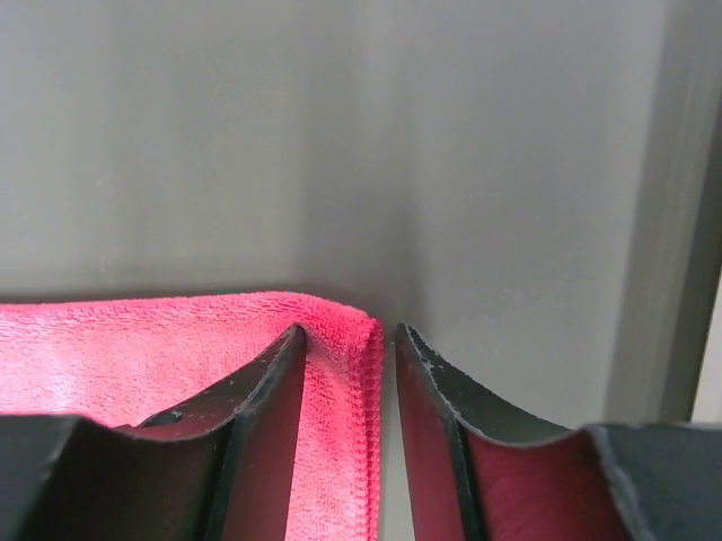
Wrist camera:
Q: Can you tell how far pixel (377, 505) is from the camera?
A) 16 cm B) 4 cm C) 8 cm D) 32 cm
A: A
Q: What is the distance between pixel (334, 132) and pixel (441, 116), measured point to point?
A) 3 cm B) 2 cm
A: A
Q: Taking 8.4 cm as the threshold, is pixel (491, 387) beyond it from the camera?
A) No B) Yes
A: B
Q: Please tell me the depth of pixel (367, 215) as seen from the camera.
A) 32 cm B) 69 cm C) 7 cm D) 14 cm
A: D
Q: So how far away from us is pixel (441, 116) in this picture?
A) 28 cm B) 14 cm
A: B
